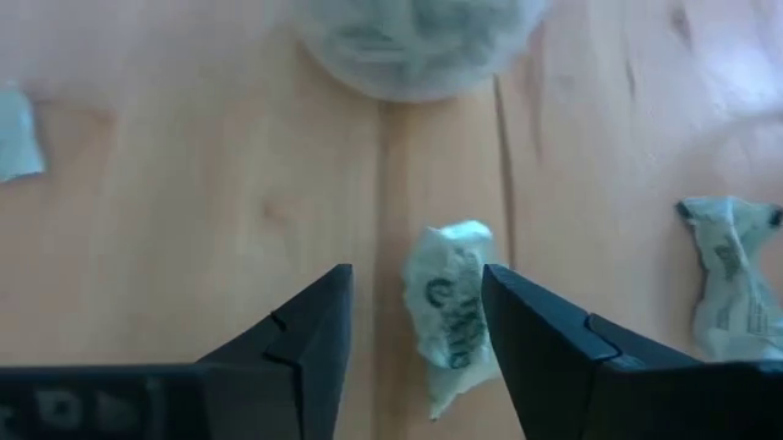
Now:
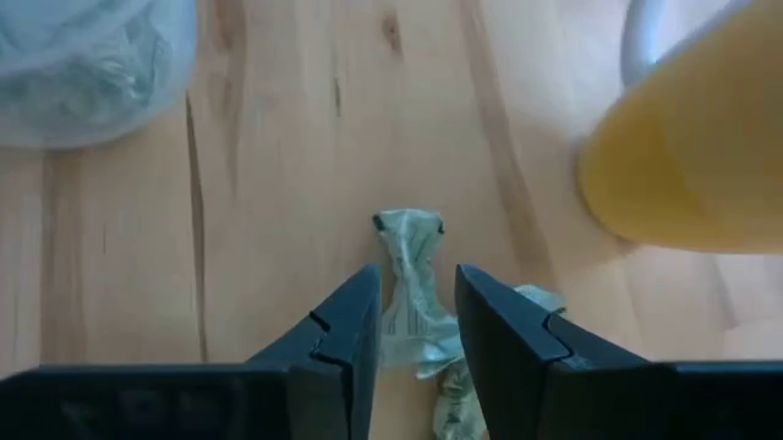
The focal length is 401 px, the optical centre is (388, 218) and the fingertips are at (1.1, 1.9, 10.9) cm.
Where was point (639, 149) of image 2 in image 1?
out of view
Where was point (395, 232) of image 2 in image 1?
[716, 221]
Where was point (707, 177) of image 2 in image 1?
out of view
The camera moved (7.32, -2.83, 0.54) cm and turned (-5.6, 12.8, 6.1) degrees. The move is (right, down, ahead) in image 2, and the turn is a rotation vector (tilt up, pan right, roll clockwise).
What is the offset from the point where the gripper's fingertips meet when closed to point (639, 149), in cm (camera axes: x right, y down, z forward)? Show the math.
In image 1: out of view, so can't triangulate
Estimated depth ≈ 14.0 cm
Right of the camera = (x - centre x) × depth / focal length = (639 - 388) × 14.0 / 401 = 8.8 cm
Down from the camera = (y - centre y) × depth / focal length = (149 - 218) × 14.0 / 401 = -2.4 cm
Offset = (right, down, depth) - fingertips = (8.8, -2.4, 14.0) - (1.1, 1.9, 10.9) = (7.7, -4.3, 3.1) cm
Between the fingers? no
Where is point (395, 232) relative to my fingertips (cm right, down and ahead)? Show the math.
In image 1: (716, 221)
Lens distortion: small
With the camera's turn undone = (716, 221) rotated by (5.6, -12.8, -6.1) degrees = (586, 158)
Shift in x = 586 - 395 = 191 px
Pixels from centre = 586 - 388 = 198 px
Depth = (focal length × move right - pixels from centre × move ahead) / shift = (401 × 7.32 - 198 × 0.54) / 191 = (2935.32 - 106.92) / 191 = 2828.4 / 191 = 14.8 cm
Right of the camera = (x - centre x) × depth / focal length = (395 - 388) × 14.8 / 401 = 0.3 cm
Down from the camera = (y - centre y) × depth / focal length = (232 - 218) × 14.8 / 401 = 0.5 cm
Offset = (right, down, depth) - fingertips = (0.3, 0.5, 14.8) - (1.1, 1.9, 10.9) = (-0.8, -1.4, 3.9) cm
Between the fingers? no
